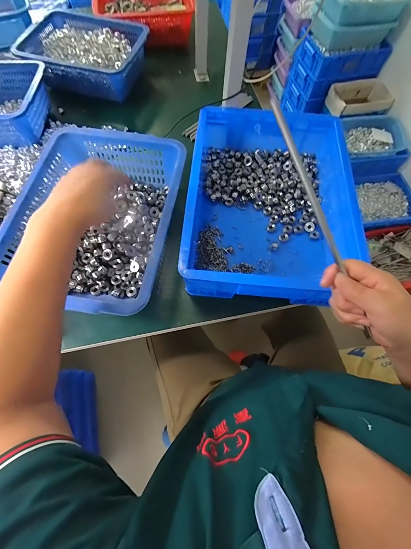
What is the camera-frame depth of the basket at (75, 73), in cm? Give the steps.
Edges: (14, 42), (142, 70)
Actual size parallel to the image plane: about 37.9 cm
Size in the image = sqrt((142 - 14)^2 + (70 - 42)^2) = 131 px
Focal length: about 240 px
Distance = focal length * actual size / size in the image = 240 * 37.9 / 131 = 69.4 cm
